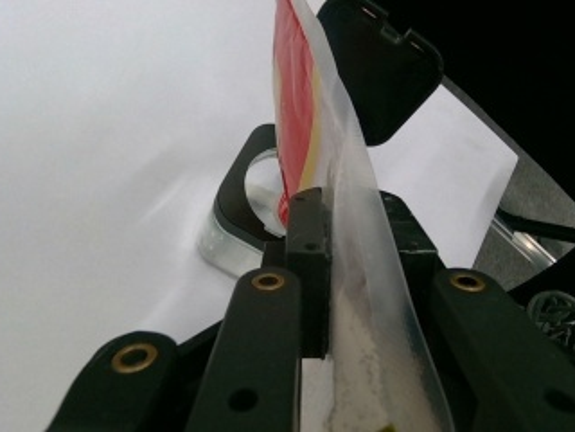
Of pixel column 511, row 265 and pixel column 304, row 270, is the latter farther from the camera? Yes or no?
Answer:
no
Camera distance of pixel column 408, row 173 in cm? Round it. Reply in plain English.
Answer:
Estimated at 37 centimetres.
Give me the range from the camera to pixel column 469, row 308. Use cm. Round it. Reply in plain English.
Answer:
7 centimetres from the camera.
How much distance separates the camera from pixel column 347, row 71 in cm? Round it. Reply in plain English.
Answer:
It's about 21 centimetres away.
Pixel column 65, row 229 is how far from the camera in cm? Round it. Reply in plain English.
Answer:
I'd estimate 25 centimetres.
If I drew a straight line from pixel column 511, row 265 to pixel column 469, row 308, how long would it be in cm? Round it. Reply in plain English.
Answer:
My estimate is 140 centimetres.
